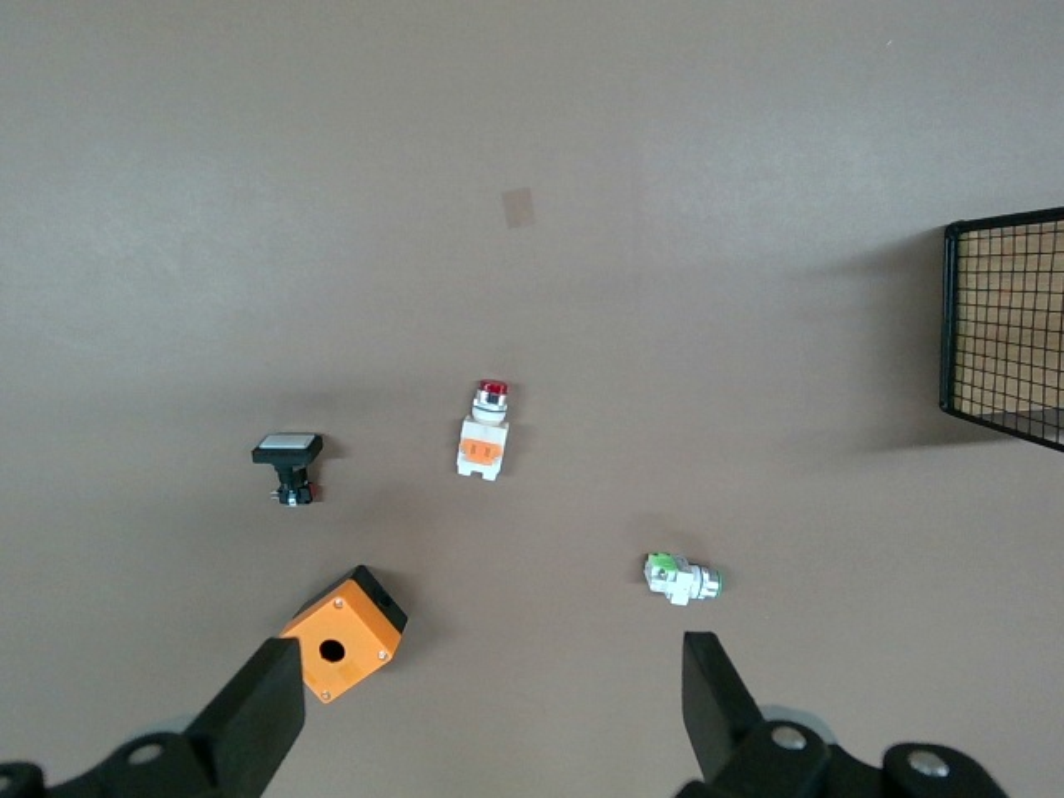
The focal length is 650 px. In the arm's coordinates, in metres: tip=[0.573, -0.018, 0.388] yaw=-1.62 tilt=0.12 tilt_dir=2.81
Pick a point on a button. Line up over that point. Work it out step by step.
Button: at (482, 436)
Where the gripper would land: (540, 384)
Offset right in the picture ≈ -0.047 m
Offset up in the picture ≈ -0.037 m
Picture right, in the arm's axes = (cos(yaw), sin(yaw)) = (cos(-1.62), sin(-1.62)) = (-0.049, -0.999)
Picture up, in the arm's axes = (-sin(yaw), cos(yaw)) = (0.999, -0.049)
Move = offset right × picture right + offset up × picture up = -0.047 × (-0.049, -0.999) + (-0.037) × (0.999, -0.049) = (-0.035, 0.049) m
New position = tip + move = (0.573, -0.018) + (-0.035, 0.049) = (0.538, 0.031) m
Length of the move = √((-0.035)² + 0.049²) = 0.060 m
Already lined up (within 0.02 m)? 0.060 ≥ 0.02, so no
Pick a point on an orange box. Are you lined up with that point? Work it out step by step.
Orange box: at (341, 634)
Where the gripper would land: (540, 384)
Offset right in the picture ≈ -0.167 m
Offset up in the picture ≈ -0.198 m
Picture right, in the arm's axes = (cos(yaw), sin(yaw)) = (cos(-1.62), sin(-1.62)) = (-0.049, -0.999)
Picture up, in the arm's axes = (-sin(yaw), cos(yaw)) = (0.999, -0.049)
Move = offset right × picture right + offset up × picture up = -0.167 × (-0.049, -0.999) + (-0.198) × (0.999, -0.049) = (-0.190, 0.177) m
New position = tip + move = (0.573, -0.018) + (-0.190, 0.177) = (0.383, 0.159) m
Length of the move = √((-0.190)² + 0.177²) = 0.260 m
Lined up (within 0.02 m)? 0.260 ≥ 0.02, so no
